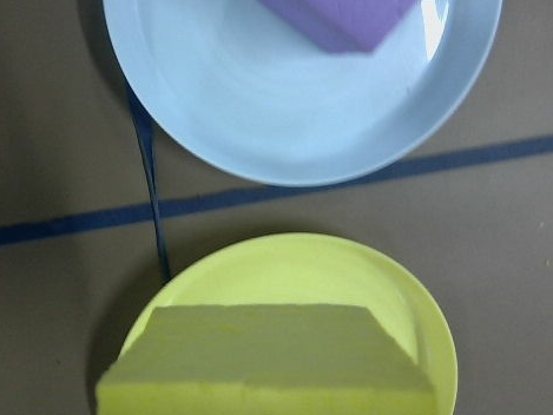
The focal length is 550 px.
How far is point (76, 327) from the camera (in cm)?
29.1
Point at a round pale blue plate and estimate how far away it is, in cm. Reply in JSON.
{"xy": [276, 110], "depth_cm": 27.1}
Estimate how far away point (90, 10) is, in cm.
25.9
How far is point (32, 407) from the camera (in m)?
0.299
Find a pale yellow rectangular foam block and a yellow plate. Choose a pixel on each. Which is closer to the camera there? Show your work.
Pale yellow rectangular foam block: pixel (265, 389), depth: about 10.0 cm
Yellow plate: pixel (283, 268), depth: about 28.9 cm
Depths: 10.0 < 28.9
Closer: pale yellow rectangular foam block
